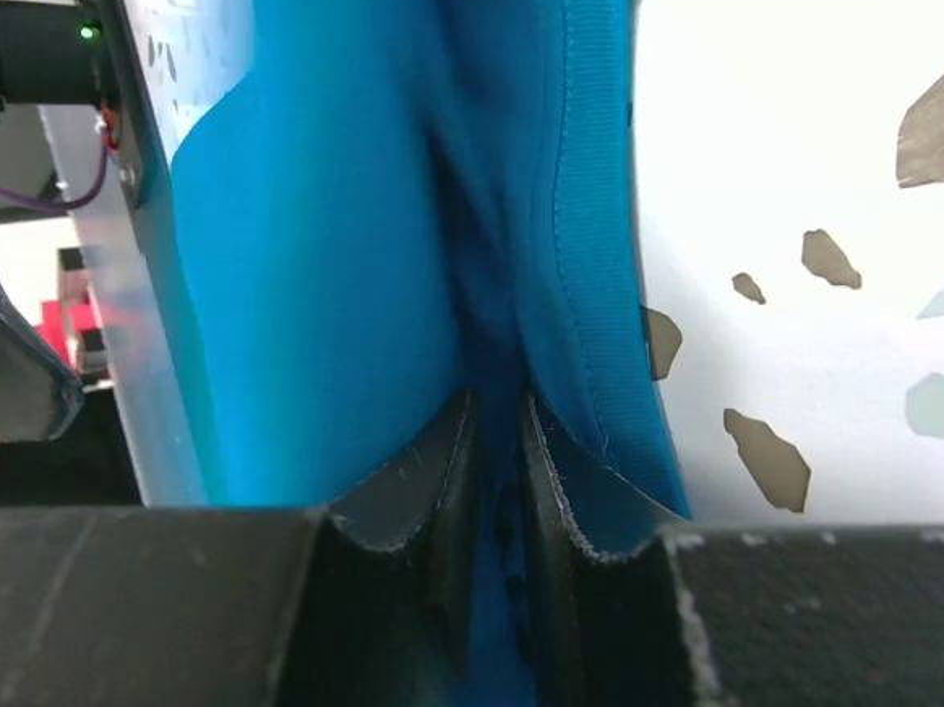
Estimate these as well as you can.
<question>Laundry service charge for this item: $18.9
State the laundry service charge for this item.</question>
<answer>The laundry service charge is $18.9.</answer>
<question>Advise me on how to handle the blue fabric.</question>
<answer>Pinch a fold gently, then lift slowly.</answer>
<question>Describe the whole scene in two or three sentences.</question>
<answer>A dark two-fingered gripper is positioned over a folded or bunched piece of blue fabric with a stitched hem. The fabric lies on a white surface with scattered brown and pale grey-green patches. At the left there is a silvery edge, with a dark device showing a green light and a red object beyond it.</answer>
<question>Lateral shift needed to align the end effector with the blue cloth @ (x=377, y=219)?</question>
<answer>left by 2.5 centimeters</answer>
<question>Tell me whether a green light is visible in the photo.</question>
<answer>Yes, at the top left.</answer>
